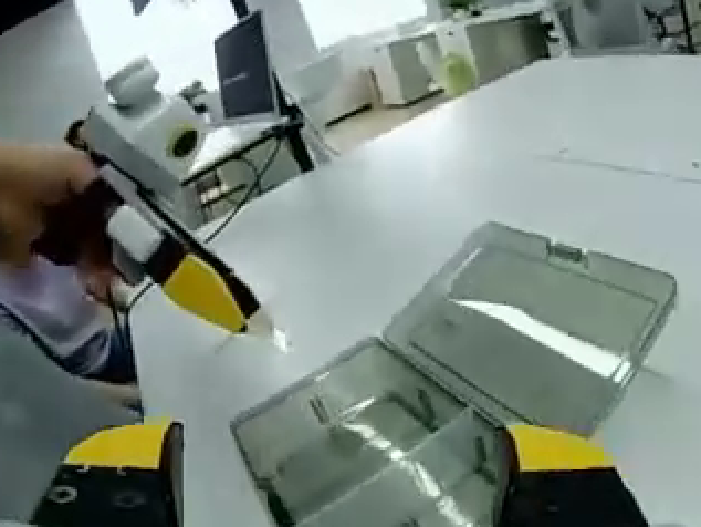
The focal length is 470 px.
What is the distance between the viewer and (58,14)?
3056 millimetres

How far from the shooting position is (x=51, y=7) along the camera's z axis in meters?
3.010

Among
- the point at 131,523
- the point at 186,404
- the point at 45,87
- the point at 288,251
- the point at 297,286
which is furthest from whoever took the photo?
the point at 45,87

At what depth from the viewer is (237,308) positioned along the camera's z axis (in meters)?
0.248

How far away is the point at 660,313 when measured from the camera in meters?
0.209

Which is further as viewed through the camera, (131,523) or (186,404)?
(186,404)

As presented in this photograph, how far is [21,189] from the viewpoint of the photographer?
261 millimetres

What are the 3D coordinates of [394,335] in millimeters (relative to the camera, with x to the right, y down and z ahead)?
(31, 50, 321)

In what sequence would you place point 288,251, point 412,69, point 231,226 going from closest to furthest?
point 288,251 → point 231,226 → point 412,69

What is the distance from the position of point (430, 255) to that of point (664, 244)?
24.0cm

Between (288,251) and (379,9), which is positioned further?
(379,9)

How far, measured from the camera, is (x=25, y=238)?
0.278 meters

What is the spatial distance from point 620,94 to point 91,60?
4.023 metres

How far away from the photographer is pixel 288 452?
1.003 ft

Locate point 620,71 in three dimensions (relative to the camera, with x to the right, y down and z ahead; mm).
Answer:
(609, -406, 849)

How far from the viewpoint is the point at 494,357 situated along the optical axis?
268 mm

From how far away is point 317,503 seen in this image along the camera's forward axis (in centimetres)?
26.2

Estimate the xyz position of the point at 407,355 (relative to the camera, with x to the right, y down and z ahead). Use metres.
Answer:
(0.036, 0.057, 0.286)

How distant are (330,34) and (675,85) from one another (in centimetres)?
421.4

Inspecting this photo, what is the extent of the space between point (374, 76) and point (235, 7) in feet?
12.832

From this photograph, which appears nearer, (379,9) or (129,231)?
(129,231)

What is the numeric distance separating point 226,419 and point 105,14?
4.166 metres

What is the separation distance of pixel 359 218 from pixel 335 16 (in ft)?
14.259
